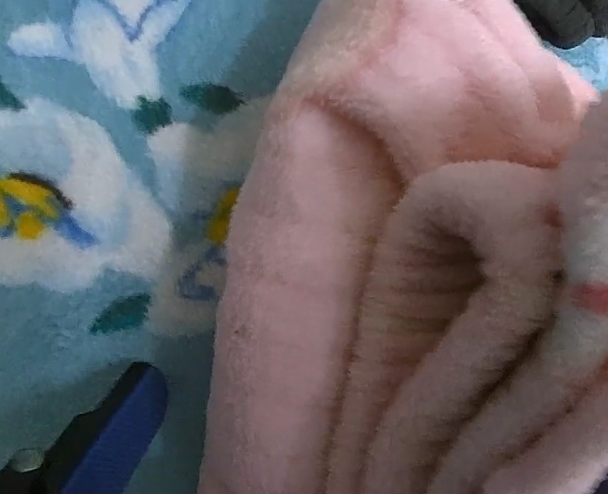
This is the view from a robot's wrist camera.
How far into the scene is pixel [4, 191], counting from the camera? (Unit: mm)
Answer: 114 millimeters
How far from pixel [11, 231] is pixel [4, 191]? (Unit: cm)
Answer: 1.2 centimeters
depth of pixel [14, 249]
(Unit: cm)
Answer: 11.8 centimeters
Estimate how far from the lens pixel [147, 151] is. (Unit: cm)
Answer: 13.2 centimeters
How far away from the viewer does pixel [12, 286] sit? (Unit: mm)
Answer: 119 millimeters
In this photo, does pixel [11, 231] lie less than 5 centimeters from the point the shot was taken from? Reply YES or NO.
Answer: NO
